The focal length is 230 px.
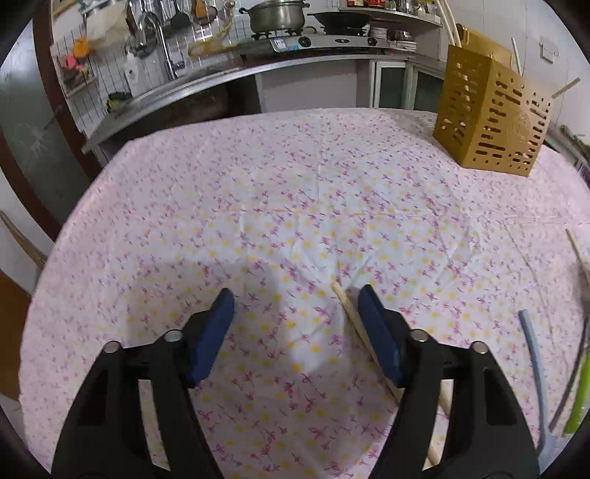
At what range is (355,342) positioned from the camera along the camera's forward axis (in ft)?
0.338

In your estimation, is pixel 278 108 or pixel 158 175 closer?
pixel 158 175

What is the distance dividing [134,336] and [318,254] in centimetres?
12.9

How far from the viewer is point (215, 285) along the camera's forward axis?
0.421ft

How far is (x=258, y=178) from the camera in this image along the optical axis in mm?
187

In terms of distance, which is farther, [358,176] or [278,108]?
[278,108]

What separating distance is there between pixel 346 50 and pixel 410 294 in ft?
3.580

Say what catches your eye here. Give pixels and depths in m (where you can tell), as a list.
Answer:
- wooden chopstick (353, 321): 0.110 m
- light blue spoon (533, 353)
- green-handled utensil (580, 390)
- yellow slotted utensil holder (490, 114)

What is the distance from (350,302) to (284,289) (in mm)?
37

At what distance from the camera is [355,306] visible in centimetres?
11.5

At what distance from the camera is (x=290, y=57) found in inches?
25.83

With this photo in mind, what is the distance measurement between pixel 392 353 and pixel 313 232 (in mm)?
92

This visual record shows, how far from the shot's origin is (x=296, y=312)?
0.381 ft

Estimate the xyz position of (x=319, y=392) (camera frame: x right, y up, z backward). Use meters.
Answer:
(0.011, -0.074, -0.089)

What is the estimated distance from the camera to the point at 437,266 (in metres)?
0.124

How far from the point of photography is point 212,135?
0.853ft

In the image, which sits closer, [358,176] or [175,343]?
[175,343]

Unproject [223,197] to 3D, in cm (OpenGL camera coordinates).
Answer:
(-5.8, 3.0, -17.6)
